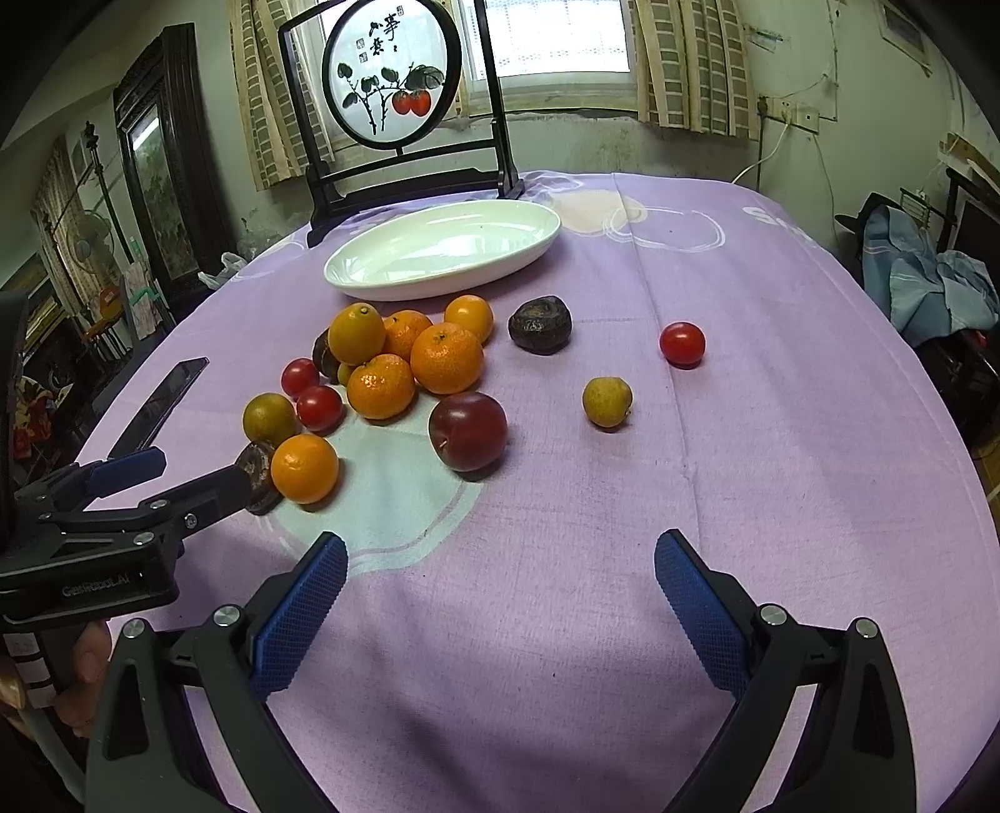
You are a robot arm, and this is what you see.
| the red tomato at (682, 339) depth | 9 inches. |
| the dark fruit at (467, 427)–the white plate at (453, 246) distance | 12 inches. |
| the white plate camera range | 16 inches. |
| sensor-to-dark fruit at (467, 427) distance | 7 inches. |
